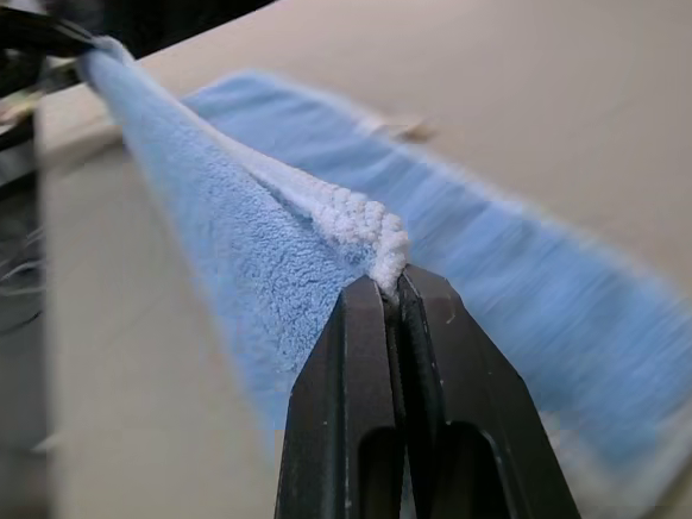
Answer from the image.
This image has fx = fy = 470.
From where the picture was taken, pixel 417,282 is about 83 millimetres away.
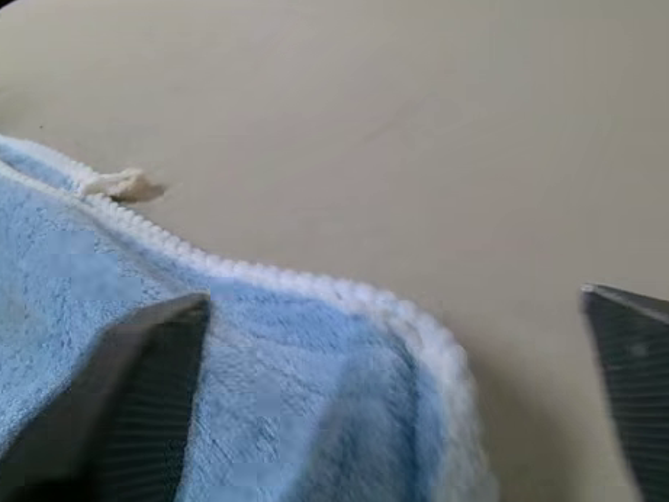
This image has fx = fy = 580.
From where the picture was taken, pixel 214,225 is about 205 millimetres away.
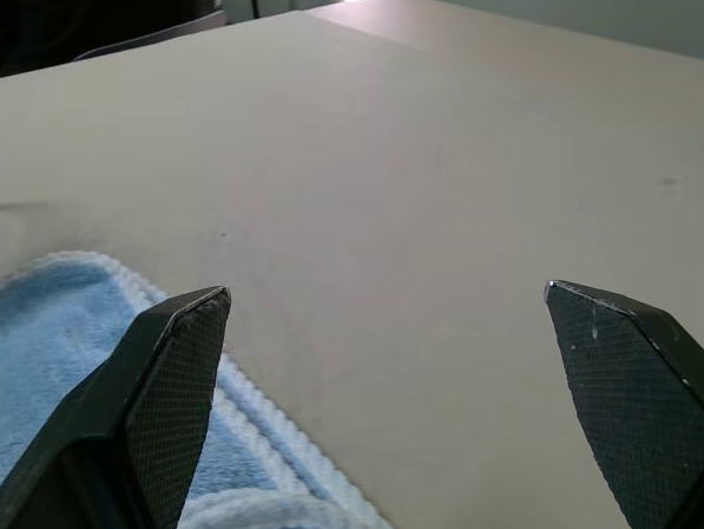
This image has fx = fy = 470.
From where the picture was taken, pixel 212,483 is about 146 millimetres away.
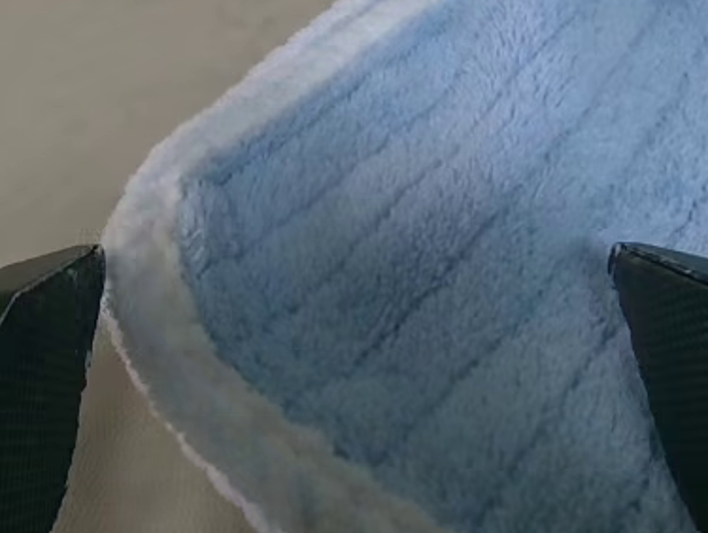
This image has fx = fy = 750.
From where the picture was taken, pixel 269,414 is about 91 millimetres away.
